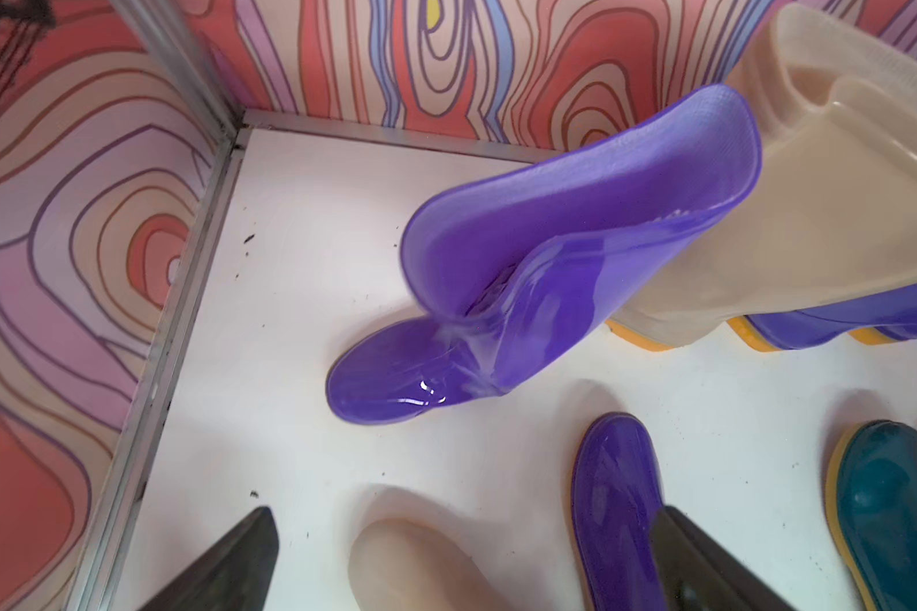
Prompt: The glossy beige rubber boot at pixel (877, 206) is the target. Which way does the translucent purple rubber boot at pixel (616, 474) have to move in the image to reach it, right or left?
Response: right

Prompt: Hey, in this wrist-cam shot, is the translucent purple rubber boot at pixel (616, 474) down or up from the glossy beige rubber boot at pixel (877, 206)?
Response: down

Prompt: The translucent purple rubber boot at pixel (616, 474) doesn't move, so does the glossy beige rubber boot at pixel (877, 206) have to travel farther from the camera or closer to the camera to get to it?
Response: farther

